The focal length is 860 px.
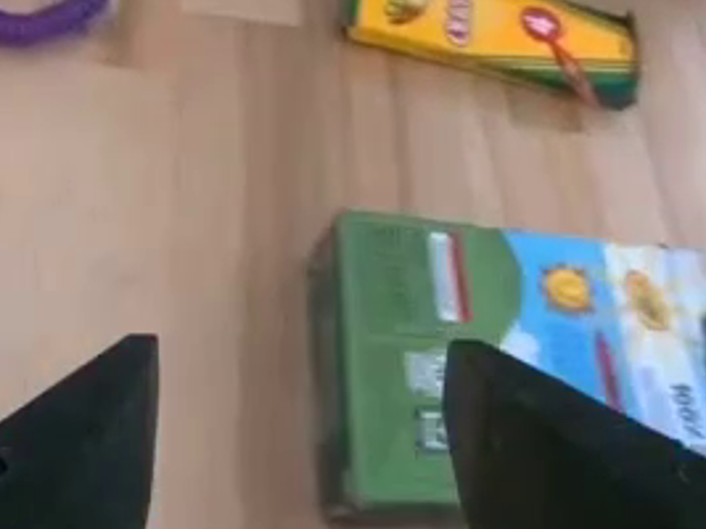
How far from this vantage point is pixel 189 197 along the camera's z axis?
23.9cm

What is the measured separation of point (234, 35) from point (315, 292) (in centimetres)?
9.5

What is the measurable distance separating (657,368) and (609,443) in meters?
0.161

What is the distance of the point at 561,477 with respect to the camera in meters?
0.080

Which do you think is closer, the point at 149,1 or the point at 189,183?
the point at 189,183

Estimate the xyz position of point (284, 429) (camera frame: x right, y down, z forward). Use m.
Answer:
(-0.018, 0.042, 0.219)

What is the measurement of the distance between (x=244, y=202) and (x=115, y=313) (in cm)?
5.1

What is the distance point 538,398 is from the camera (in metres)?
0.089

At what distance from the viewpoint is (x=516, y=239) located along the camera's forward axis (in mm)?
234

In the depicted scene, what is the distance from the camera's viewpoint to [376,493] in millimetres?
190

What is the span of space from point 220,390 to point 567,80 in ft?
0.516

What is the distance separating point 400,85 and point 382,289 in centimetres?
9.5

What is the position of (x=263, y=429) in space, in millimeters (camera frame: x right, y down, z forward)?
(-23, 41, 217)

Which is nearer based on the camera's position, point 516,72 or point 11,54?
point 11,54

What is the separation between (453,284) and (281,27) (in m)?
0.111

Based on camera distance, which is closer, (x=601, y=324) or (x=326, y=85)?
(x=601, y=324)

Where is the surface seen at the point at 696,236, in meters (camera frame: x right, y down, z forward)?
(0.109, -0.009, 0.292)

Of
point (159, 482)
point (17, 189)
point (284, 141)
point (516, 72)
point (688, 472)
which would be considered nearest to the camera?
point (688, 472)

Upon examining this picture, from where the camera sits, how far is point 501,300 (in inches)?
8.83

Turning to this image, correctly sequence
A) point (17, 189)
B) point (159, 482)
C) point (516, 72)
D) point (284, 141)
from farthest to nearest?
point (516, 72)
point (284, 141)
point (17, 189)
point (159, 482)

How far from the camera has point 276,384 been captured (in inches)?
8.80

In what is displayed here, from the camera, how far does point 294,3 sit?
284mm

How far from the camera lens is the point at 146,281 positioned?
224mm
